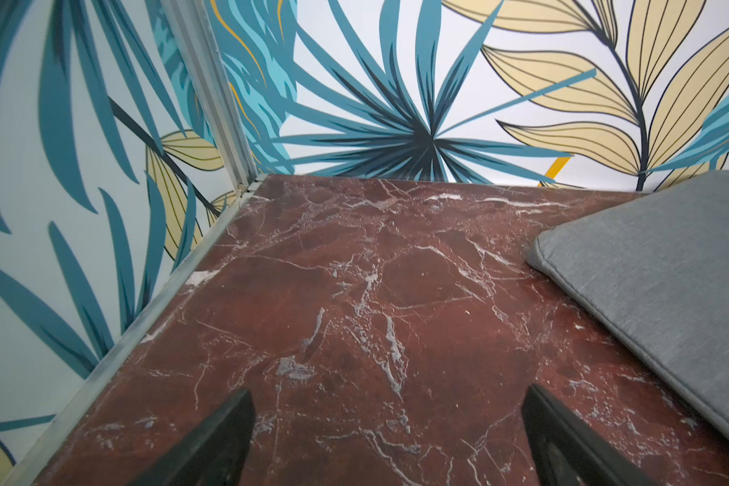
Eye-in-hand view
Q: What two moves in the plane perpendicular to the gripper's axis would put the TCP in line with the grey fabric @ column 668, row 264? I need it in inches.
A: Go 10.5 in right and 1.8 in down.
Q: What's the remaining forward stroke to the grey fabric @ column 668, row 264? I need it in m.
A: Roughly 0.159 m.
